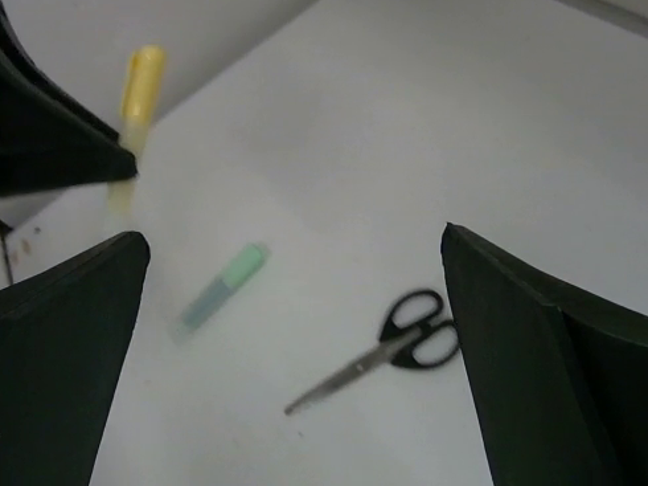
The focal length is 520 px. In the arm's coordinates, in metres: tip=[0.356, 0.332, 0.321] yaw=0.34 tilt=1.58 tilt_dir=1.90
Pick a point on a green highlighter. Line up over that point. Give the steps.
Green highlighter: pixel (249, 261)
Going straight down, the gripper lands at: (450, 461)
Offset right in the picture ≈ -0.158 m
Offset up in the picture ≈ 0.183 m
Picture right, in the arm's axes = (cos(yaw), sin(yaw)) = (cos(0.34), sin(0.34)) = (0.943, 0.333)
Picture up, in the arm's axes = (-sin(yaw), cos(yaw)) = (-0.333, 0.943)
Move = offset right × picture right + offset up × picture up = -0.158 × (0.943, 0.333) + 0.183 × (-0.333, 0.943) = (-0.210, 0.120) m
New position = tip + move = (0.356, 0.332) + (-0.210, 0.120) = (0.146, 0.452) m
Distance to move = √((-0.210)² + 0.120²) = 0.242 m
Lined up before moving (within 0.02 m)? 0.242 ≥ 0.02, so no
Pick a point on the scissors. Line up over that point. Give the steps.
Scissors: pixel (398, 339)
Going straight down, the gripper lands at: (450, 461)
Offset right in the picture ≈ -0.025 m
Offset up in the picture ≈ 0.089 m
Picture right, in the arm's axes = (cos(yaw), sin(yaw)) = (cos(0.34), sin(0.34)) = (0.943, 0.333)
Picture up, in the arm's axes = (-sin(yaw), cos(yaw)) = (-0.333, 0.943)
Move = offset right × picture right + offset up × picture up = -0.025 × (0.943, 0.333) + 0.089 × (-0.333, 0.943) = (-0.053, 0.076) m
New position = tip + move = (0.356, 0.332) + (-0.053, 0.076) = (0.303, 0.408) m
Distance to move = √((-0.053)² + 0.076²) = 0.093 m
Lined up before moving (within 0.02 m)? 0.093 ≥ 0.02, so no
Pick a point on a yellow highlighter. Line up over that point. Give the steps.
Yellow highlighter: pixel (146, 68)
Going straight down, the gripper lands at: (450, 461)
Offset right in the picture ≈ -0.097 m
Offset up in the picture ≈ 0.147 m
Picture right, in the arm's axes = (cos(yaw), sin(yaw)) = (cos(0.34), sin(0.34)) = (0.943, 0.333)
Picture up, in the arm's axes = (-sin(yaw), cos(yaw)) = (-0.333, 0.943)
Move = offset right × picture right + offset up × picture up = -0.097 × (0.943, 0.333) + 0.147 × (-0.333, 0.943) = (-0.140, 0.106) m
New position = tip + move = (0.356, 0.332) + (-0.140, 0.106) = (0.216, 0.438) m
Distance to move = √((-0.140)² + 0.106²) = 0.176 m
Lined up before moving (within 0.02 m)? 0.176 ≥ 0.02, so no
